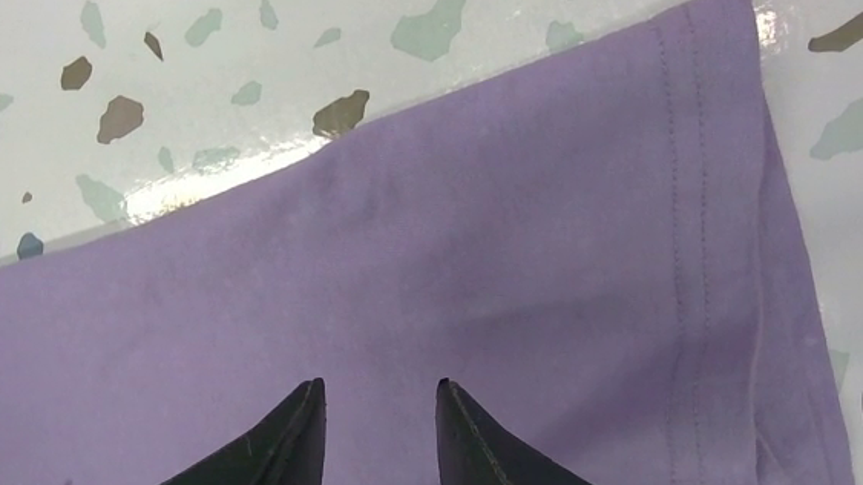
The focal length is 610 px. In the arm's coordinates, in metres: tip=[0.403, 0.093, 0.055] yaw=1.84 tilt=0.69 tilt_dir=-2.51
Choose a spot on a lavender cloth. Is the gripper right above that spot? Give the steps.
Lavender cloth: pixel (564, 237)
Spot straight below the gripper: (420, 350)
Gap right in the picture ≈ 0.042 m
Gap up in the picture ≈ 0.036 m
Picture right, in the arm's axes = (cos(yaw), sin(yaw)) = (cos(1.84), sin(1.84)) = (-0.266, 0.964)
Picture up, in the arm's axes = (-sin(yaw), cos(yaw)) = (-0.964, -0.266)
Move = gap right × picture right + gap up × picture up = 0.042 × (-0.266, 0.964) + 0.036 × (-0.964, -0.266) = (-0.046, 0.031) m
Target = tip + move = (0.403, 0.093) + (-0.046, 0.031) = (0.357, 0.124) m
Length of the move = √((-0.046)² + 0.031²) = 0.055 m
Lined up (within 0.02 m)? 0.055 ≥ 0.02, so no
